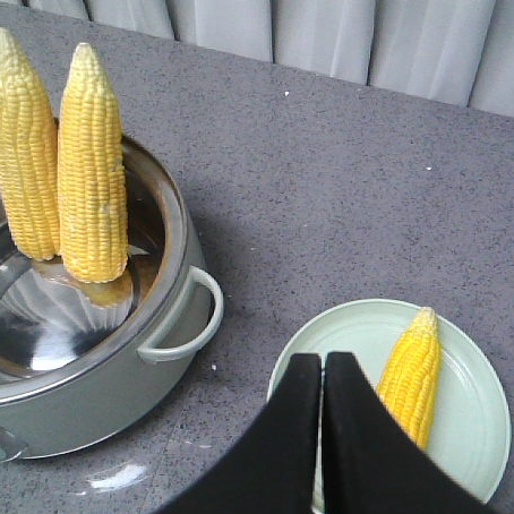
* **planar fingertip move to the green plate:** Right 12 cm, down 23 cm.
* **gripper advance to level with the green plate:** 26 cm.
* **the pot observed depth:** 46 cm.
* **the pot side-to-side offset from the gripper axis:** Left 20 cm.
